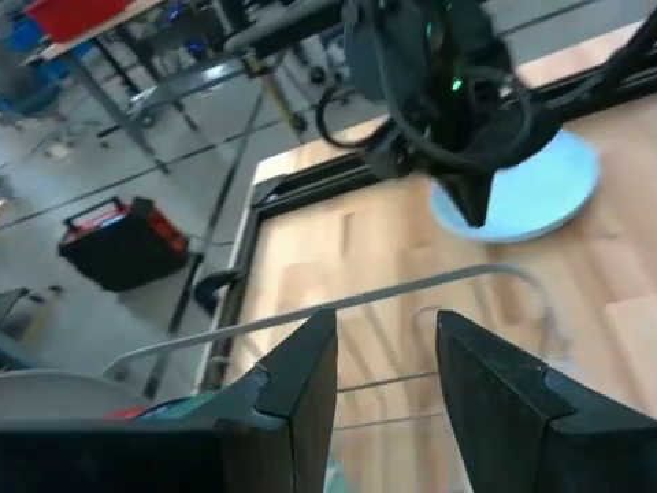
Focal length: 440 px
Question: Between point (639, 180) and point (160, 234), which is further from where the shot was taken?
Answer: point (160, 234)

Question: If I'm looking through this camera, how far away is point (174, 251)?
Answer: 7.3 feet

Question: i need the depth for point (319, 315)
Answer: 0.3 feet

Question: Give the 3D distance separating point (639, 180) and point (215, 199).
Answer: 8.0 feet

Question: Need depth of point (215, 199) from the camera.
Answer: 8.7 feet

Question: Distance of point (561, 110) from the lens?
Answer: 1.8 feet

Question: From this vantage point, how far off is point (173, 59)?
Answer: 11.3 feet

Question: How far are point (173, 59) and point (174, 251) from each other?
Answer: 6.4 feet

